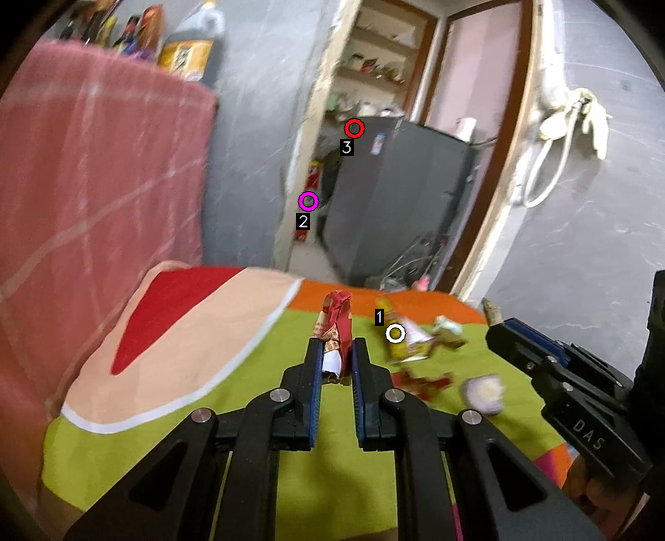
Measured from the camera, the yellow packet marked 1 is 239 millimetres away.
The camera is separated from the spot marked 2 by 1503 millimetres.
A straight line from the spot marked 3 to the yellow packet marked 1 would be 1305 millimetres long.
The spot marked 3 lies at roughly 1206 millimetres from the camera.
